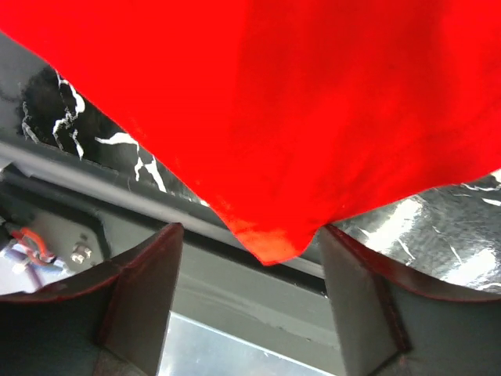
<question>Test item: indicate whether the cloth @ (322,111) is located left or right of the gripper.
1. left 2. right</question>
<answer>2.</answer>
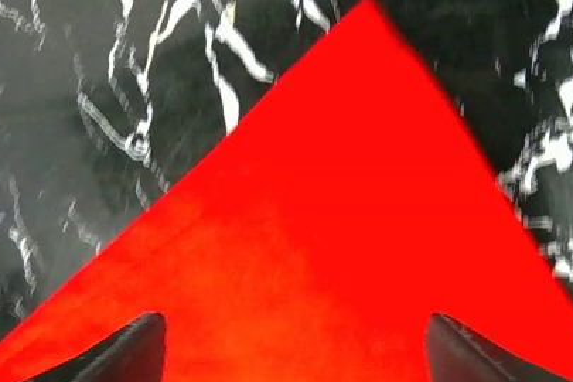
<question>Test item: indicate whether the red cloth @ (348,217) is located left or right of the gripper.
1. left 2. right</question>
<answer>2.</answer>
